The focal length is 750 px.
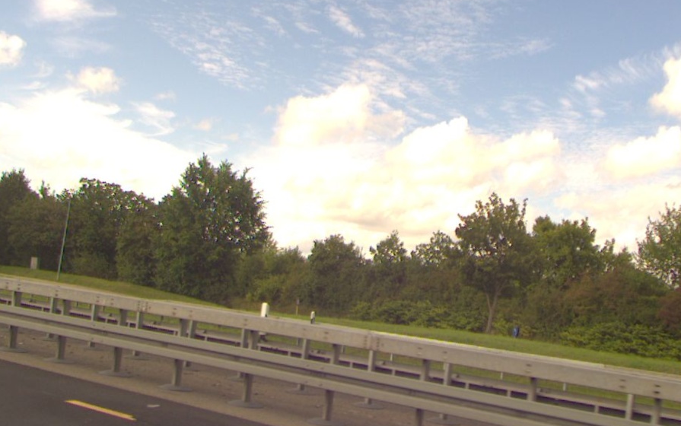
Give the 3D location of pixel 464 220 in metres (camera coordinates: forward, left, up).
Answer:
(40.24, -6.67, -0.39)

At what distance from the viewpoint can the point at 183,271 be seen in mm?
62907

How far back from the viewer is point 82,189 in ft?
259

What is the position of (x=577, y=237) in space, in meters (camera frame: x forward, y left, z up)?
(62.02, -19.83, -1.95)

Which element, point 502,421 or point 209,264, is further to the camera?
point 209,264

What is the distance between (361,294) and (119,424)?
70788 mm

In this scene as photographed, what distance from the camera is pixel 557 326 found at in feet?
190

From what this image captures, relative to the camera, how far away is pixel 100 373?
37.9ft

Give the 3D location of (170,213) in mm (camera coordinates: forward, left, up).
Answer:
(64453, 14216, -163)

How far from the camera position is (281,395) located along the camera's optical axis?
11725 millimetres

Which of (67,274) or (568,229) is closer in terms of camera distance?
(568,229)

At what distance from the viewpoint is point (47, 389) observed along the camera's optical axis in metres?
9.44

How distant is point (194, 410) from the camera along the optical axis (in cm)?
904

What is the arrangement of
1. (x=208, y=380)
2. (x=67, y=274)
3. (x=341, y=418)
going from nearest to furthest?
(x=341, y=418) → (x=208, y=380) → (x=67, y=274)

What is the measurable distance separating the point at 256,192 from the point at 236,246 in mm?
6466

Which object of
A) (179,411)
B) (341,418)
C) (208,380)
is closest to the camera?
(179,411)

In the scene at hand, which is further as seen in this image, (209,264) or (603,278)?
(209,264)

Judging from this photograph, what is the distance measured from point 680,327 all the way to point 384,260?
108 ft

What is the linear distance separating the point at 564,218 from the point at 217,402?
57980 mm

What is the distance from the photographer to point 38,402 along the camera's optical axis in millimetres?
8408

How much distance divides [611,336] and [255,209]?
1214 inches

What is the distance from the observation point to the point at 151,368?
43.5 ft

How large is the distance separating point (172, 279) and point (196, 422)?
58.3m
